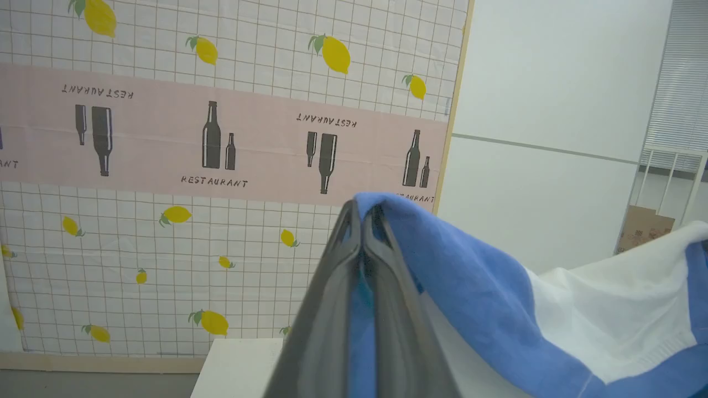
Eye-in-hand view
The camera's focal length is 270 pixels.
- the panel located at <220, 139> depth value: 74 cm
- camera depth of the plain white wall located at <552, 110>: 115 cm
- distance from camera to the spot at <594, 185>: 127 cm
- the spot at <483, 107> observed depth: 108 cm
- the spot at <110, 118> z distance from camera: 67 cm
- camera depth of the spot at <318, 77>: 76 cm
